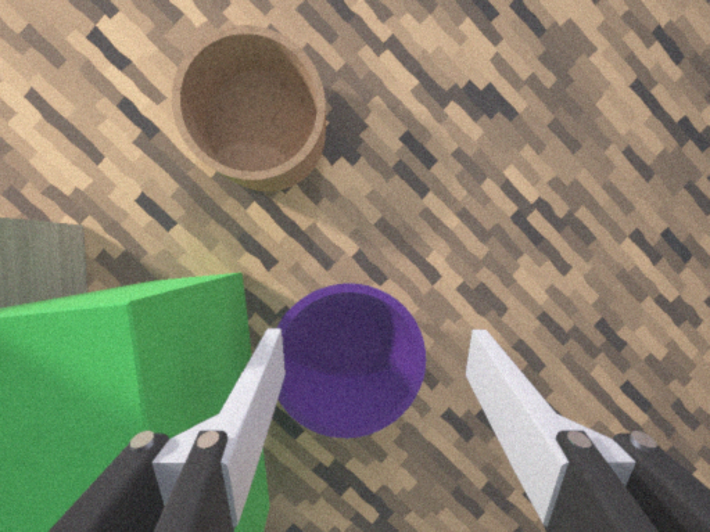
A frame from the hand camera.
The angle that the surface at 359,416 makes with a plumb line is 19°.
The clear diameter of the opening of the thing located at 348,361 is 73 mm.
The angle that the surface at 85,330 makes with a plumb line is 90°.
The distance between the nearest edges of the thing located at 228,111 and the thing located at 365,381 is 61 mm.
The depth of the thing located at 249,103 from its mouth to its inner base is 30 mm.
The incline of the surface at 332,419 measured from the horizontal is 73°.
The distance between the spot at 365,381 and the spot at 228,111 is 180 mm.
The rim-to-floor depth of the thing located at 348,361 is 32 mm.
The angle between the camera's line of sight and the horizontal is 85°.
